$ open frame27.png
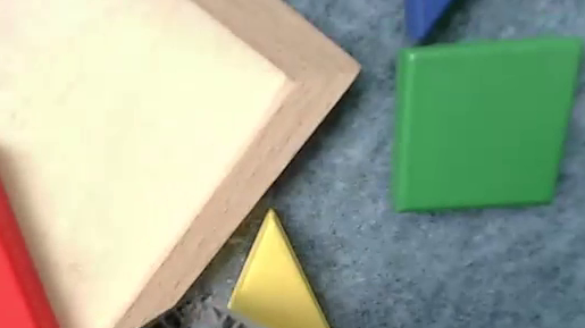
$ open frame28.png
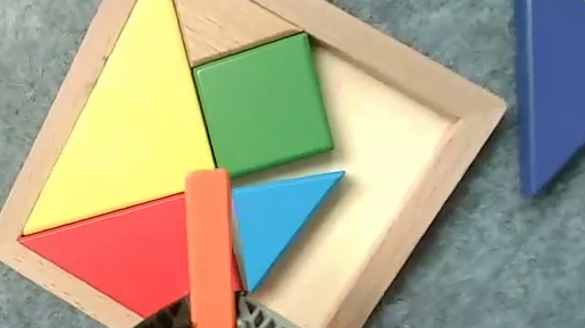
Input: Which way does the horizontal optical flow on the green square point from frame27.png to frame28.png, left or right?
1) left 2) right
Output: 1)
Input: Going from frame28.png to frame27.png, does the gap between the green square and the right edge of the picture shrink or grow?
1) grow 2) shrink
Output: 2)
